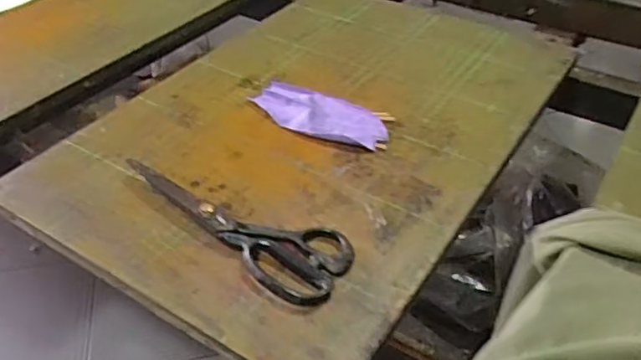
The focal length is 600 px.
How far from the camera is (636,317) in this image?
0.446 m

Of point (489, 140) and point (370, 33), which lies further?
point (370, 33)

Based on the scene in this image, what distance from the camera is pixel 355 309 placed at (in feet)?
1.512

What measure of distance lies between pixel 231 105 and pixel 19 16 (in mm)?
412

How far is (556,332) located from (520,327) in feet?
0.086

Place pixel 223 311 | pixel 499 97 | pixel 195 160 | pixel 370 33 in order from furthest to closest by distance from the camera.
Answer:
pixel 370 33 → pixel 499 97 → pixel 195 160 → pixel 223 311

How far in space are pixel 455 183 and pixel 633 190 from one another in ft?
0.561

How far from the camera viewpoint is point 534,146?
1396mm

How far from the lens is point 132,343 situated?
1.547 meters

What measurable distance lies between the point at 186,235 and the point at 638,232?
14.98 inches

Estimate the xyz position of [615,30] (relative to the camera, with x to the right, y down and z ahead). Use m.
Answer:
(0.420, -0.213, 0.849)

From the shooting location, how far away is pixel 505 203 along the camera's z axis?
1.349 meters

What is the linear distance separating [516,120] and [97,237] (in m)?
0.452

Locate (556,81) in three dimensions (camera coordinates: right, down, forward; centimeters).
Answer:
(28.7, -12.0, 72.8)

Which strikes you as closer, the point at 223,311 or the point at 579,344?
the point at 579,344

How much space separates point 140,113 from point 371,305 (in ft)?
1.203

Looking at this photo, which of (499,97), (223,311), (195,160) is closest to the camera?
(223,311)

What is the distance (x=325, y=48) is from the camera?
80.0cm

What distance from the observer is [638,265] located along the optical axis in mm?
491

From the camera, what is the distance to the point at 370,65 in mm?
769

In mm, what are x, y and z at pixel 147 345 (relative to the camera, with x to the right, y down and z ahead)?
(-441, 422, 1523)

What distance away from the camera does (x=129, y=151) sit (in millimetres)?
616

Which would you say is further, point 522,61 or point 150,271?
point 522,61
